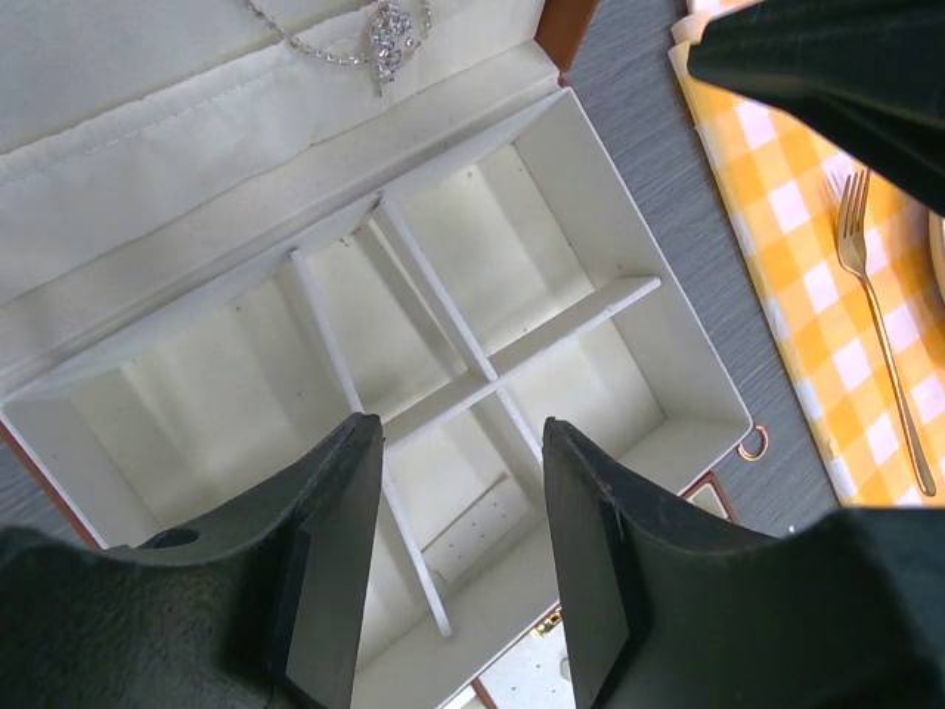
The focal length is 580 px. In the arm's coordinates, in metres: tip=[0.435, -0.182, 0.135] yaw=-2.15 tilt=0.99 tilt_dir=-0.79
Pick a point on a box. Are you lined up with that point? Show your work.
Box: at (454, 273)
Where the gripper would land if lowered vertically: (402, 421)
Gap right in the image ≈ 0.031 m
Gap up in the image ≈ 0.067 m
Image right, in the arm's axes = (cos(yaw), sin(yaw)) = (cos(-2.15), sin(-2.15)) = (-0.547, -0.837)
Image up, in the arm's axes = (-sin(yaw), cos(yaw)) = (0.837, -0.547)
Move = gap right × image right + gap up × image up = 0.031 × (-0.547, -0.837) + 0.067 × (0.837, -0.547) = (0.039, -0.063) m
New position = tip + move = (0.435, -0.182) + (0.039, -0.063) = (0.474, -0.245) m
Length of the move = √(0.039² + (-0.063)²) = 0.074 m
Lined up (within 0.02 m)? 0.074 ≥ 0.02, so no
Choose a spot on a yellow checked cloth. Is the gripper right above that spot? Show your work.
Yellow checked cloth: at (772, 166)
Where the gripper would land if lowered vertically: (402, 421)
Gap right in the image ≈ 0.221 m
Gap up in the image ≈ 0.143 m
Image right, in the arm's axes = (cos(yaw), sin(yaw)) = (cos(-2.15), sin(-2.15)) = (-0.547, -0.837)
Image up, in the arm's axes = (-sin(yaw), cos(yaw)) = (0.837, -0.547)
Move = gap right × image right + gap up × image up = 0.221 × (-0.547, -0.837) + 0.143 × (0.837, -0.547) = (-0.001, -0.263) m
New position = tip + move = (0.435, -0.182) + (-0.001, -0.263) = (0.434, -0.445) m
Length of the move = √((-0.001)² + (-0.263)²) = 0.263 m
Lined up (within 0.02 m)? 0.263 ≥ 0.02, so no
